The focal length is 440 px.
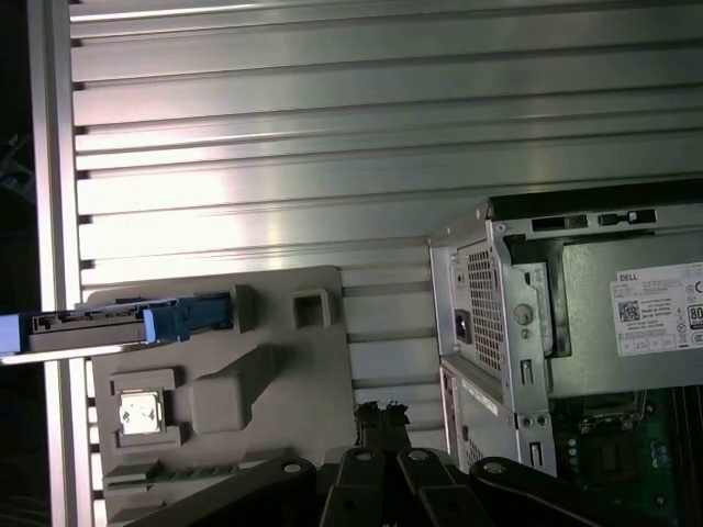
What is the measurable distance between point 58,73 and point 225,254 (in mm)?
220

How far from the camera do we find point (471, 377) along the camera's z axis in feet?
0.921

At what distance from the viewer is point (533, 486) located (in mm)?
100

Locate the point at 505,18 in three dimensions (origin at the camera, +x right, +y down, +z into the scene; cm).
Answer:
(13.7, -22.2, 38.1)

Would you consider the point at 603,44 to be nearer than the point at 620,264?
No

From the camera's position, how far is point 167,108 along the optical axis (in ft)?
1.244

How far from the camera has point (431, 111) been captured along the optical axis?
37.8 cm

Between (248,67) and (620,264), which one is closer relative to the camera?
(620,264)

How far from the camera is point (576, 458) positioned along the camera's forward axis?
1.142 feet

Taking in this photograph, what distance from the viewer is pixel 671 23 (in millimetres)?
380

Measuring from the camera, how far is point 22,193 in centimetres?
116.4

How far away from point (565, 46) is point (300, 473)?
42.0 centimetres

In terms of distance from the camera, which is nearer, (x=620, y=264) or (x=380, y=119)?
(x=620, y=264)

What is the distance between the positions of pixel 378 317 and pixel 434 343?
0.052 meters

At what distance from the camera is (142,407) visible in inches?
13.78

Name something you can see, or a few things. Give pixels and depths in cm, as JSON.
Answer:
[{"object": "metal table", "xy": [330, 132], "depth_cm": 37.8}, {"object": "disk", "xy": [87, 329], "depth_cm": 21.8}, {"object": "blue rail", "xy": [188, 315], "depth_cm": 24.9}, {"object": "grey holder plate", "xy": [286, 373], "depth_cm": 36.4}]

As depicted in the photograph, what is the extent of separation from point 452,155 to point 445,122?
30 mm

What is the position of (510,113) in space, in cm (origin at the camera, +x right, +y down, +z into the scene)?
(13.9, -13.6, 37.8)
